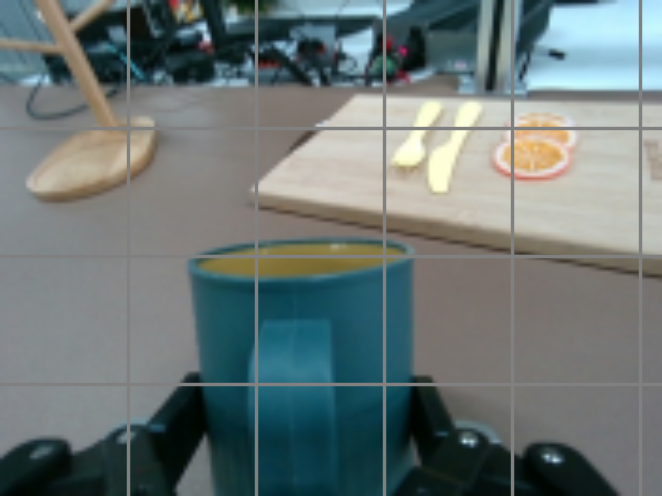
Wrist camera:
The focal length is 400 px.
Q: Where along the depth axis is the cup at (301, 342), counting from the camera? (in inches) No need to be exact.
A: 4 in
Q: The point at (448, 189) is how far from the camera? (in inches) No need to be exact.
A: 12 in
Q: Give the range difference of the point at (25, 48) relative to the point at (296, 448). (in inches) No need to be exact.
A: 14 in
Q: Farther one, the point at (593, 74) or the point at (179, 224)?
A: the point at (593, 74)
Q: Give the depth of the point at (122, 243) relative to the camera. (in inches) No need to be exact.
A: 14 in
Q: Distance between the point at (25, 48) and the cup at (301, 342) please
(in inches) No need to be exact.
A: 22 in
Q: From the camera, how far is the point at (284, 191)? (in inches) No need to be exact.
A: 14 in
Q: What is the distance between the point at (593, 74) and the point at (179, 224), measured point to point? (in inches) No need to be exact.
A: 22 in
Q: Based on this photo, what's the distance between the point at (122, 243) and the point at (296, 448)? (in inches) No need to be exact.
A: 13 in
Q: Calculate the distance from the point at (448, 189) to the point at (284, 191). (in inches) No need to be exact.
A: 5 in
